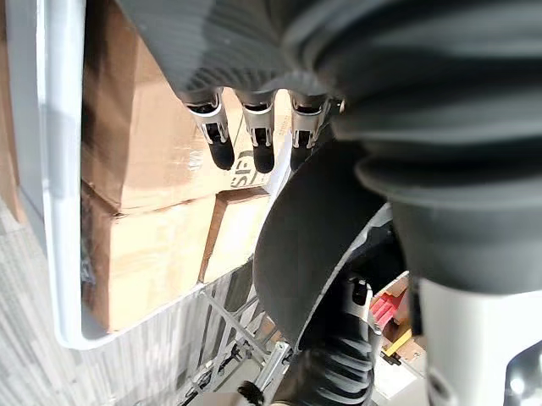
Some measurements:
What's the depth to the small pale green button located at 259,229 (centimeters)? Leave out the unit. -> not found
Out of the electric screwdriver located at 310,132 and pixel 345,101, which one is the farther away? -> no electric screwdriver visible
Is the gap between the camera and the housing located at 313,228 smaller than 20 cm? (Y/N) -> Y
Can you tell how far pixel 218,64 is from the camera (centimeters)? Leave out the unit. -> 7.6
